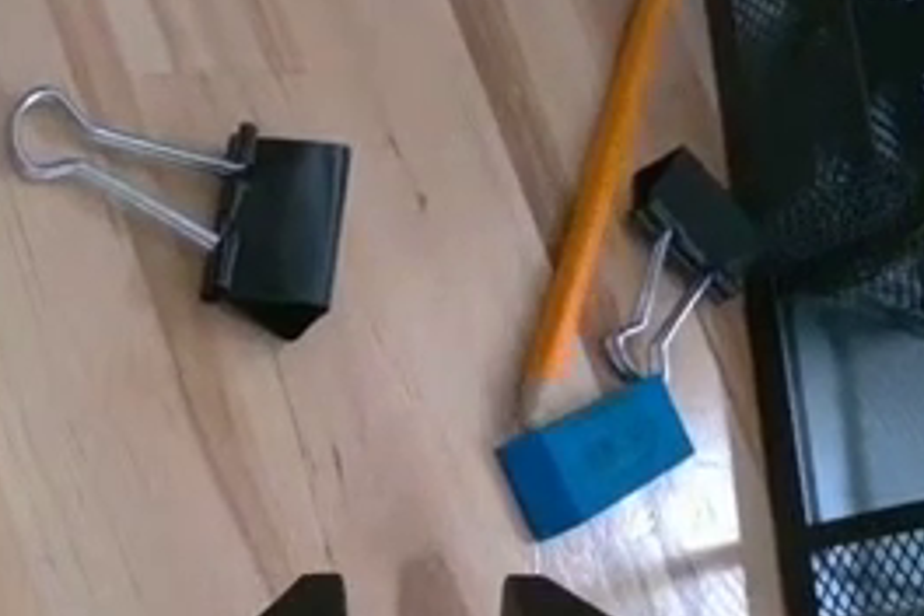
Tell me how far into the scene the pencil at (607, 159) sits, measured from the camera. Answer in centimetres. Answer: About 25.8 centimetres.
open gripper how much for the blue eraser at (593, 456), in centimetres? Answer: About 1.8 centimetres.
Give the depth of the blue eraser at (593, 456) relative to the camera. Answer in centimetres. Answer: About 22.2 centimetres.
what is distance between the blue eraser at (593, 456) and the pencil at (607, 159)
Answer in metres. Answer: About 0.077 metres.
